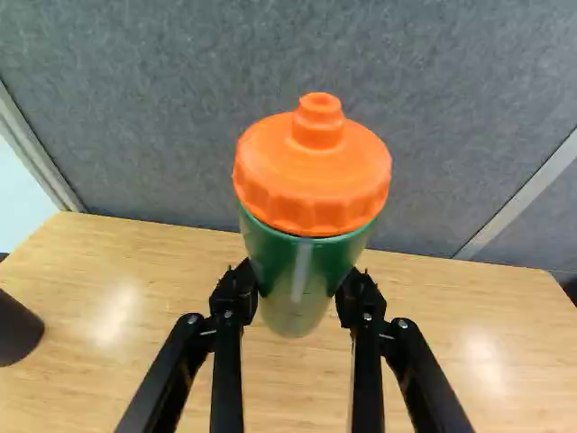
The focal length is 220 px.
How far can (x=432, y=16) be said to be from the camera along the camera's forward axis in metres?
0.218

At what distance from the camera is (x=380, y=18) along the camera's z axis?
0.733 feet

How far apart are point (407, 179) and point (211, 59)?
1.087 feet

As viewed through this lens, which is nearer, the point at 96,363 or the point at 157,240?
the point at 96,363

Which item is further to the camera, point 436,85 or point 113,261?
point 113,261

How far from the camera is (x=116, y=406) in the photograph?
0.784 ft

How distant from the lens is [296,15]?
0.743 ft

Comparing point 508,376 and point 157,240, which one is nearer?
point 508,376

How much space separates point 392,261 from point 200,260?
0.368m

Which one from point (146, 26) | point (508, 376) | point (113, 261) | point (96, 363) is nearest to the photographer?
point (146, 26)

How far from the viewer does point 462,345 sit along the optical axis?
0.327m

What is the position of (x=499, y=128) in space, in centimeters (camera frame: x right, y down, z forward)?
(28.1, -13.4, 29.2)

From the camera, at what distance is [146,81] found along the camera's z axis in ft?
0.916

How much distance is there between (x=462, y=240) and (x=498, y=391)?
26.6cm

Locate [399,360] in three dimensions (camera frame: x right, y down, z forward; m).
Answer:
(0.054, 0.071, 0.112)

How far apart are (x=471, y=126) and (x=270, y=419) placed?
0.456m

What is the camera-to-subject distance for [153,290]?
1.113 feet

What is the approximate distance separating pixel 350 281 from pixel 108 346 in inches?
13.34

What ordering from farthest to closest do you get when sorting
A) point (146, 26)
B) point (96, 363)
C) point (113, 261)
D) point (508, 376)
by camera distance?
point (113, 261)
point (508, 376)
point (96, 363)
point (146, 26)

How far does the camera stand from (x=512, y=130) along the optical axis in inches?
11.48

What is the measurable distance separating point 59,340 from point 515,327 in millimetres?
695

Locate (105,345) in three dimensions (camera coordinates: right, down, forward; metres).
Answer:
(-0.255, 0.161, 0.281)

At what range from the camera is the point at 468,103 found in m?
0.274
